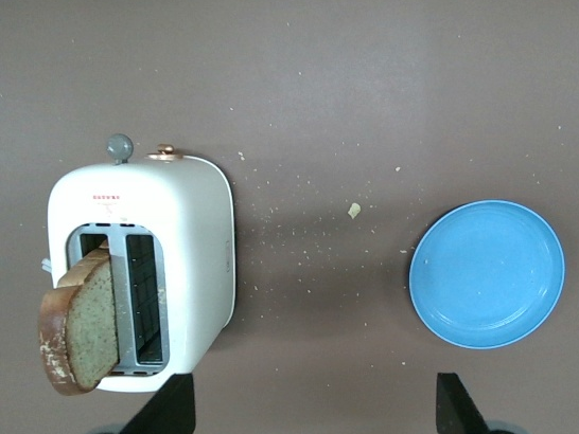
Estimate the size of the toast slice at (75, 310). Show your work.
Real size: about 10.4 cm
Opposite edges: (72, 266), (83, 392)
Size in pixels = sqrt((83 - 72)^2 + (392 - 266)^2) = 126 px
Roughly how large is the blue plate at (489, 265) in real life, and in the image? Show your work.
Real size: about 19.7 cm
Opposite edges: (432, 329), (542, 219)
Size in pixels = sqrt((542 - 432)^2 + (329 - 219)^2) = 156 px
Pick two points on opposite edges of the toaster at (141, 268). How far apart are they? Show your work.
Real size: about 22.3 cm
Opposite edges: (141, 159), (141, 391)
Size in pixels = 391 - 159 = 232 px
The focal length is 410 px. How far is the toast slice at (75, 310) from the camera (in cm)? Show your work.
Distance = focal length * real size / size in pixels = 410 * 10.4 / 126 = 33.8 cm
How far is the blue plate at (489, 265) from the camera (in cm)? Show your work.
Distance = focal length * real size / size in pixels = 410 * 19.7 / 156 = 51.8 cm
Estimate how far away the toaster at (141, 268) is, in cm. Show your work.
Distance = focal length * real size / size in pixels = 410 * 22.3 / 232 = 39.4 cm
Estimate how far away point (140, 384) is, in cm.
39.4
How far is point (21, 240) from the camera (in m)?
0.531
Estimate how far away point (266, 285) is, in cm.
54.5
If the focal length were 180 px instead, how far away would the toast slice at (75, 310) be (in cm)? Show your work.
Distance = focal length * real size / size in pixels = 180 * 10.4 / 126 = 14.9 cm
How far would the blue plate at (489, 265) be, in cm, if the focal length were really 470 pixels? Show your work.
Distance = focal length * real size / size in pixels = 470 * 19.7 / 156 = 59.4 cm
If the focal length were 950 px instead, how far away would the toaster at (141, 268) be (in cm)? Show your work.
Distance = focal length * real size / size in pixels = 950 * 22.3 / 232 = 91.3 cm
